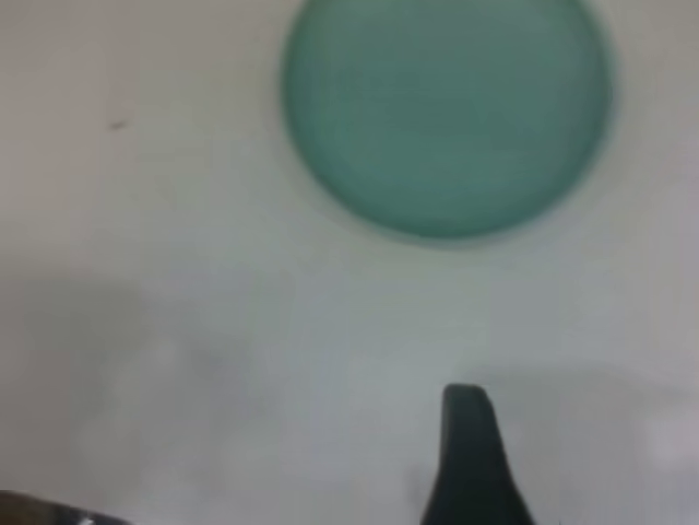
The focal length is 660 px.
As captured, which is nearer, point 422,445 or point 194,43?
point 422,445

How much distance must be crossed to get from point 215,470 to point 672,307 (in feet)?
0.948

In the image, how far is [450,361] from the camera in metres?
0.403

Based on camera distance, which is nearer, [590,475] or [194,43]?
[590,475]

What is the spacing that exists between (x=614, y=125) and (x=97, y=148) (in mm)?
341

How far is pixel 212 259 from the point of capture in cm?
43.3

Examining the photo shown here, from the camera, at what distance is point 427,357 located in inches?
15.96

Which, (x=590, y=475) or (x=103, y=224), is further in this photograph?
(x=103, y=224)

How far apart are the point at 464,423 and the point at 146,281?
1.179ft

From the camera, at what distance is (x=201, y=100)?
1.497ft

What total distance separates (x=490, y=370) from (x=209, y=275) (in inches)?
7.37

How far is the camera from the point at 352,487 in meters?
0.394

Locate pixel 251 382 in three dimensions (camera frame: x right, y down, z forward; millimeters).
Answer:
(-57, 71, 414)

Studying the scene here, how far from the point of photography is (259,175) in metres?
0.442

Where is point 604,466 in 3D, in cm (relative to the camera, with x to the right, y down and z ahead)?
(14.8, 11.3, 38.1)

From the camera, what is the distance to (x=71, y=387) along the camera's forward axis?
426mm

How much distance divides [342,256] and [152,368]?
0.140 meters

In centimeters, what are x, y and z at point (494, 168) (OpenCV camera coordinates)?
(9.4, -6.2, 41.8)

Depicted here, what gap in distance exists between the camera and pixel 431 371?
40.3 cm

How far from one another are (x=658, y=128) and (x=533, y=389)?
18.2 centimetres

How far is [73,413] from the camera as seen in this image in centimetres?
42.2
